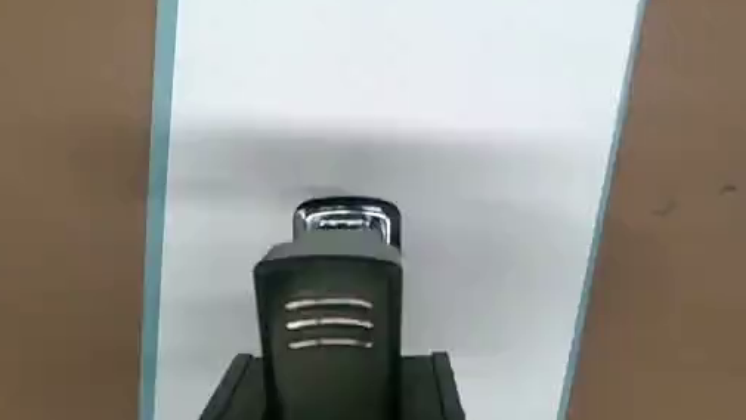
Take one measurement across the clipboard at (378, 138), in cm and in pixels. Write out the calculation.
Actual span ≈ 22.1 cm
Endpoints: (153, 126), (614, 152)
Apparent span = √((614 − 153)² + (152 − 126)²) = 462 px
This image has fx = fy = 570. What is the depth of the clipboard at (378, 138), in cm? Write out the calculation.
Distance from the camera = focal length × actual span ÷ apparent span = 570 × 22.1 ÷ 462 = 27.3 cm
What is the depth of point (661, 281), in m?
0.299
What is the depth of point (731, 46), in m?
0.277
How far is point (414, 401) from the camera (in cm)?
12.1
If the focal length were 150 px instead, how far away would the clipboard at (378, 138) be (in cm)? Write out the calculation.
Distance from the camera = focal length × actual span ÷ apparent span = 150 × 22.1 ÷ 462 = 7.2 cm
